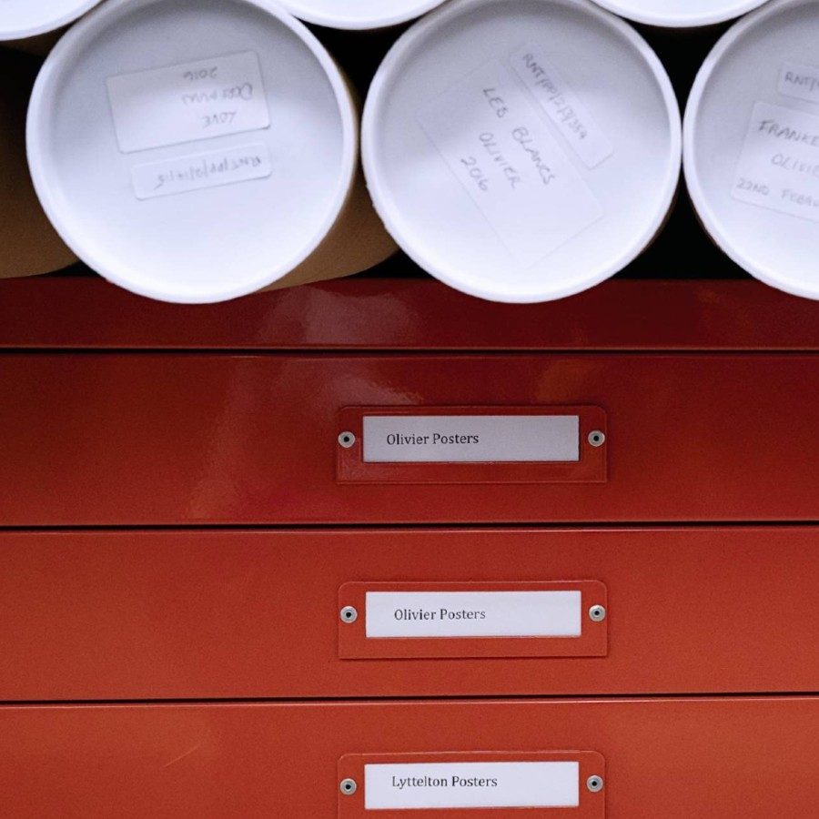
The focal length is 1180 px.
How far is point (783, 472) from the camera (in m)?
0.376
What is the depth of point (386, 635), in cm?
37.9
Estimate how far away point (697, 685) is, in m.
0.380
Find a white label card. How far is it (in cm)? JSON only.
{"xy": [471, 785], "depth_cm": 38.2}
